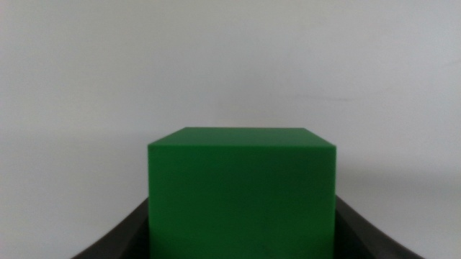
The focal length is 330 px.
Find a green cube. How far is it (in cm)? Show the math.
Pixel: (242, 194)
Edge pixels: (149, 193), (334, 193)
Apparent span = 334 − 149 = 185 px
Actual span ≈ 5.4 cm
Distance from the camera = focal length × actual span ÷ apparent span = 330 × 5.4 ÷ 185 = 9.6 cm
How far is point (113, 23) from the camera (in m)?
0.188
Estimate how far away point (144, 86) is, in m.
0.191
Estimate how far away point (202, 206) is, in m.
0.096
